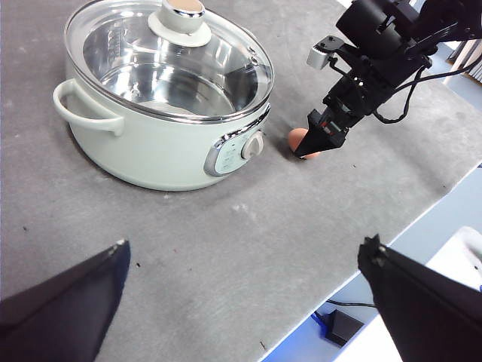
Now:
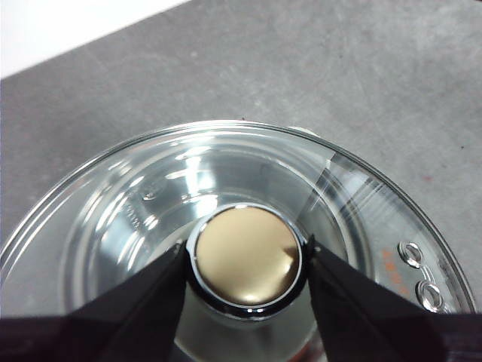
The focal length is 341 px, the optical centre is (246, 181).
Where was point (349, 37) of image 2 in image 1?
[287, 27]
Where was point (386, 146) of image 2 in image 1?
[301, 91]
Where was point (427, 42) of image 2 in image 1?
hidden
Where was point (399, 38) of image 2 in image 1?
[322, 38]
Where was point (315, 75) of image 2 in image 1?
[257, 40]
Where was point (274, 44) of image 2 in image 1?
[231, 15]
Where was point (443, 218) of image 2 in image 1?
hidden
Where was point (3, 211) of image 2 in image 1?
out of view
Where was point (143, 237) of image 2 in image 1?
out of view
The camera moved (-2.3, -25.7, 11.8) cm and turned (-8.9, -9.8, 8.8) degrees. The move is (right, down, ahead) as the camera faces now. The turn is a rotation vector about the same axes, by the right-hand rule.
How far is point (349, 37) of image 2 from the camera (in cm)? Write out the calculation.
Same point in image 1: (287, 27)
Lens distortion: small
Without the rotation = (287, 27) rotated by (8.9, 9.8, -8.8) degrees = (323, -58)
Disparity in y = -58 − 37 = -95 px
Pixels from centre = -58 − 181 = -239 px
Depth = (focal length × move down − pixels from centre × move ahead) ÷ disparity = (341 × (-25.7) − (-239) × 11.8) ÷ (-95) = (-8763.7 − (-2820.2)) ÷ (-95) = -5943.5 ÷ (-95) = 62.6 cm
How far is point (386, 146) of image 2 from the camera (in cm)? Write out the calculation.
Same point in image 1: (301, 91)
Lens distortion: small
Without the rotation = (301, 91) rotated by (8.9, 9.8, -8.8) degrees = (348, 13)
Disparity in y = 13 − 146 = -133 px
Pixels from centre = 13 − 181 = -168 px
Depth = (focal length × move down − pixels from centre × move ahead) ÷ disparity = (341 × (-25.7) − (-168) × 11.8) ÷ (-133) = (-8763.7 − (-1982.4)) ÷ (-133) = -6781.3 ÷ (-133) = 51.0 cm
